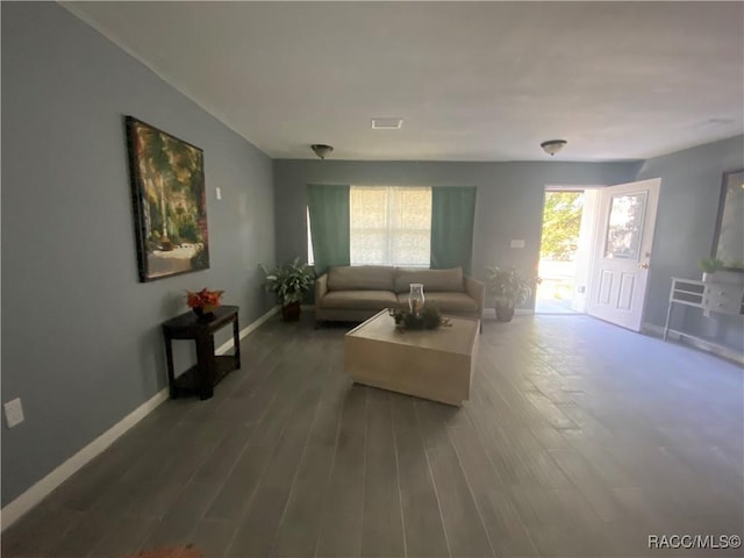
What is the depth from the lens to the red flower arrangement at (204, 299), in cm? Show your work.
Edge pixels: (185, 297), (222, 297)
Physical span parallel to the image plane ≈ 28.9 cm
Span in the image = 222 − 185 = 37 px
Focal length ≈ 310 px
Distance = focal length × physical span / span in the image = 310 × 28.9 / 37 = 242.1 cm
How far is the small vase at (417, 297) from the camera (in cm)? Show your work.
Edge pixels: (416, 283), (416, 315)
Physical span parallel to the image plane ≈ 29.0 cm
Span in the image = 315 − 283 = 32 px
Distance = focal length × physical span / span in the image = 310 × 29.0 / 32 = 280.9 cm
